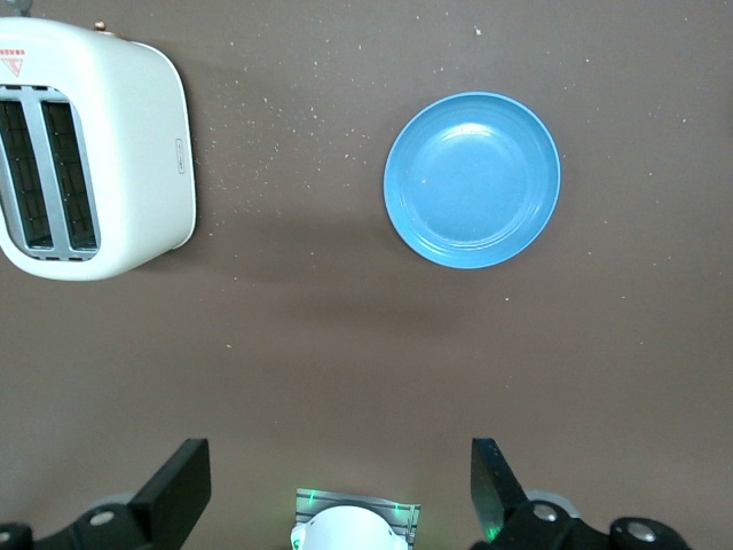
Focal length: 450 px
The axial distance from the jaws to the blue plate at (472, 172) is 14.4 in.
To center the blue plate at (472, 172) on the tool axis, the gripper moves 5.0 in to the right and 6.1 in up.
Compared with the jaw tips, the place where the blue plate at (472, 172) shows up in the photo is higher.
